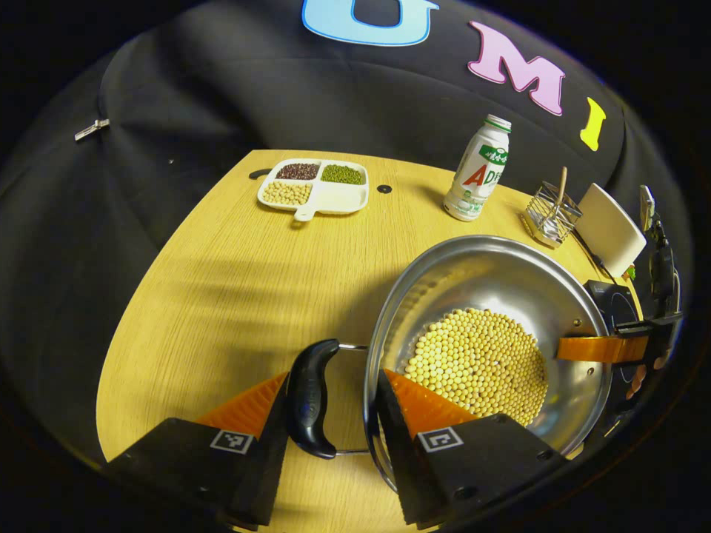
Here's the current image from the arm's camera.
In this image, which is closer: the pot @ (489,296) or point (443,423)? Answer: Should be point (443,423).
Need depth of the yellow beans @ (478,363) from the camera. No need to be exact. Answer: It's roughly 7 inches from the lens.
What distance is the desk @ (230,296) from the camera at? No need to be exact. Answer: I'd say 8 inches.
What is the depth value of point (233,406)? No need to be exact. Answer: Maybe 3 inches.
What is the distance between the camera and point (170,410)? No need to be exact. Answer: Looks like 5 inches.
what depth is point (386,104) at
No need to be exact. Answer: The camera is 17 inches from point (386,104).
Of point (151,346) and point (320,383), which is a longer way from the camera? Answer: My answer is point (151,346).
